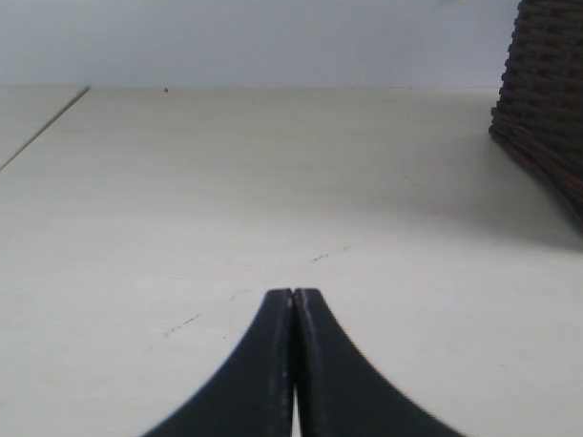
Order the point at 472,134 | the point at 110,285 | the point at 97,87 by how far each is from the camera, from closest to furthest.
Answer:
1. the point at 110,285
2. the point at 472,134
3. the point at 97,87

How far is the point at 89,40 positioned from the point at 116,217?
0.331 m

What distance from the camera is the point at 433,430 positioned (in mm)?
63

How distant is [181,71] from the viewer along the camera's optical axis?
2.122 ft

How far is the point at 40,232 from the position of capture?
40.9 cm

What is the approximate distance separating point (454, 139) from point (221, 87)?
0.326m

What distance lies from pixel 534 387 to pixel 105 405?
25.2 cm

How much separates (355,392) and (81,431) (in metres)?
0.250

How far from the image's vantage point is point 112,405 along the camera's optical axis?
281 millimetres

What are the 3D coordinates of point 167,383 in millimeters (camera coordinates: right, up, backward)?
(-75, -100, -292)

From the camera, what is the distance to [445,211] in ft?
1.394

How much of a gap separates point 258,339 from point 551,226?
38.8 cm

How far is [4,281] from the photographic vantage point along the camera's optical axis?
0.362m

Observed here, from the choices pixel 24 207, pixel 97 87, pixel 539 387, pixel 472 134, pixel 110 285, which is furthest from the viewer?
pixel 97 87

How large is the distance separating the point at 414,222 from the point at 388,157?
113 millimetres

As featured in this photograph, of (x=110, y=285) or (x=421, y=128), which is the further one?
(x=421, y=128)

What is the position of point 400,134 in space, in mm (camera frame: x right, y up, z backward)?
(127, 98, -544)

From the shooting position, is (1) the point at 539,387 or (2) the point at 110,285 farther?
(2) the point at 110,285

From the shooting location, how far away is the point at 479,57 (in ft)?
2.045

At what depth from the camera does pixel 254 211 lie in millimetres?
431

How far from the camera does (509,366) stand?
29.7 centimetres

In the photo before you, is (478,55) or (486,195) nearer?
(486,195)

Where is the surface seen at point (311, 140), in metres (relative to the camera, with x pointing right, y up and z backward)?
(0.023, 0.089, -0.536)
